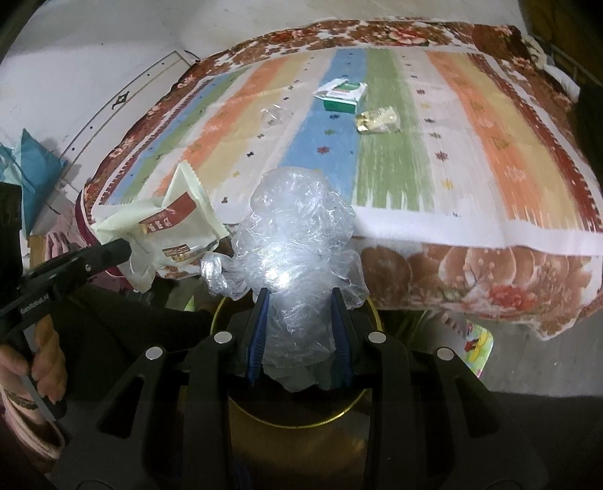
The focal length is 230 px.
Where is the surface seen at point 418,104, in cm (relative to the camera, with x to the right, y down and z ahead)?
(25.0, -28.2, 37.9)

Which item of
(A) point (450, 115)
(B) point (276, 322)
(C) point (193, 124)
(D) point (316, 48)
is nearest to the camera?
(B) point (276, 322)

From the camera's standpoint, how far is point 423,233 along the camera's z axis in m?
0.25

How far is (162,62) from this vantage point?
968mm

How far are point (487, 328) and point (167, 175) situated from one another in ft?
2.91

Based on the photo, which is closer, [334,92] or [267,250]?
[267,250]

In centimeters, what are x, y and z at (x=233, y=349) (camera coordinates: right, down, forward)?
(-2.4, 4.0, 7.5)

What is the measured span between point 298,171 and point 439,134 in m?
0.34

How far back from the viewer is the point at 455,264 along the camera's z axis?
0.24 m

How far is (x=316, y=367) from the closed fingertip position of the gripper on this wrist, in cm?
33.7

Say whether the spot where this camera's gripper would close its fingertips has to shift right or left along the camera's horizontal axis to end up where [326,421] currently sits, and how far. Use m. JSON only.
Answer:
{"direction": "right", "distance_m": 0.032}

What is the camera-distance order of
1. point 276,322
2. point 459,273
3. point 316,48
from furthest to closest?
point 316,48
point 459,273
point 276,322

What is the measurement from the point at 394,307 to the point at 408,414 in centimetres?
36.2

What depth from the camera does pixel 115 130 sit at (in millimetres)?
812

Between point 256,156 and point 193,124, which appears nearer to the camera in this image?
point 256,156

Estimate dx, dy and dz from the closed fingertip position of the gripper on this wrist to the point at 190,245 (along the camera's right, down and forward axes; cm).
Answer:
(-8.0, -3.2, 2.7)

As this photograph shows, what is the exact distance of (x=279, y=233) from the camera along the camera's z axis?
0.12 meters

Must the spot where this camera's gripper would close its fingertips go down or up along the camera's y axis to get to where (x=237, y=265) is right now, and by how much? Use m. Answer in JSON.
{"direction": "up", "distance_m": 0.021}

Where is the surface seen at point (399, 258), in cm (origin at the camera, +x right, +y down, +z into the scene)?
(12.5, 2.5, 26.9)

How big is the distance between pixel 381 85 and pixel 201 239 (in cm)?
54.4

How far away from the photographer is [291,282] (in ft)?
0.39

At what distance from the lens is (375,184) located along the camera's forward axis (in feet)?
0.96

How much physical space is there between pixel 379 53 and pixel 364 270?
30.78 inches

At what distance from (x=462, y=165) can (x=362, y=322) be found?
0.32 meters

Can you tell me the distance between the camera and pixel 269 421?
230 mm

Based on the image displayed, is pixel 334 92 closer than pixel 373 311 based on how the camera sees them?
No

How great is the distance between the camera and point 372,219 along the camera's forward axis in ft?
0.90
